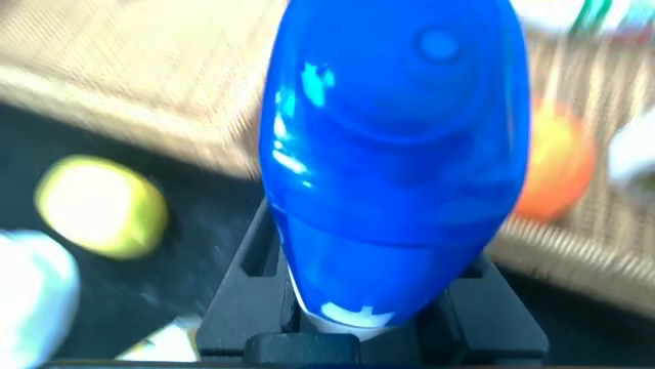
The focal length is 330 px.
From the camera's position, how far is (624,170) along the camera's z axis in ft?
0.692

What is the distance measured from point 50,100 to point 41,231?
0.365 ft

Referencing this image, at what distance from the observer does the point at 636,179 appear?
0.206m

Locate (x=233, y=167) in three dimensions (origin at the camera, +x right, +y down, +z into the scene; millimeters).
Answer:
(-73, -16, 266)

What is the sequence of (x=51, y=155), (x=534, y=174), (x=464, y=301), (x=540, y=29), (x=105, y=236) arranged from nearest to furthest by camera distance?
(x=464, y=301)
(x=534, y=174)
(x=105, y=236)
(x=540, y=29)
(x=51, y=155)

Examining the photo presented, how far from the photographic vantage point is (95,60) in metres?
0.333

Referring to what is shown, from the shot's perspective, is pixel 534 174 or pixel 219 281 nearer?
pixel 534 174

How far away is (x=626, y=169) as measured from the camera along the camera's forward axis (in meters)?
0.209

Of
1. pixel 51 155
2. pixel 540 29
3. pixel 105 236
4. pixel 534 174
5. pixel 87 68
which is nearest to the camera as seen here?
pixel 534 174

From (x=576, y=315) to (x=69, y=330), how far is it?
358 millimetres

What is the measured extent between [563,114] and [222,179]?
27.5 centimetres

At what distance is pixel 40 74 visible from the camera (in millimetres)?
336

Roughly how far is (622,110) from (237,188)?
0.995 ft

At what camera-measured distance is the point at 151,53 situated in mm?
326

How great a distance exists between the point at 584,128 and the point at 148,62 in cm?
38.4

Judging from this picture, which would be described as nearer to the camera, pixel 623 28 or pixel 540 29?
pixel 623 28

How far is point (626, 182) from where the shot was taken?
0.212 m

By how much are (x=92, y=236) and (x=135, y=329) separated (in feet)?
0.249

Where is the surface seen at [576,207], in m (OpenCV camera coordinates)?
(0.174, 0.014, 0.228)

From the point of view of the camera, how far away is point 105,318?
0.249 m

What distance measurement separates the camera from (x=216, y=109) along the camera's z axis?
0.967 ft

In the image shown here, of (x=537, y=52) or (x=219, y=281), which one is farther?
(x=537, y=52)

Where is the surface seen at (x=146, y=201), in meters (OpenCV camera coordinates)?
(-0.127, 0.010, 0.234)
